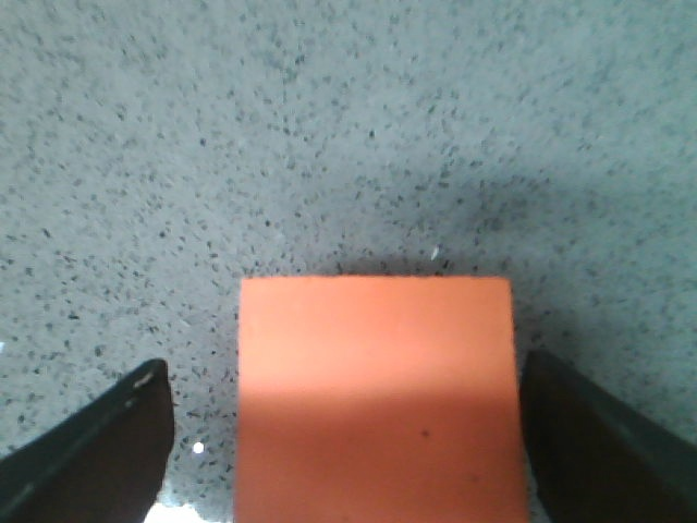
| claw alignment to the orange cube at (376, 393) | Right: 0.4 cm, up: 0.3 cm |
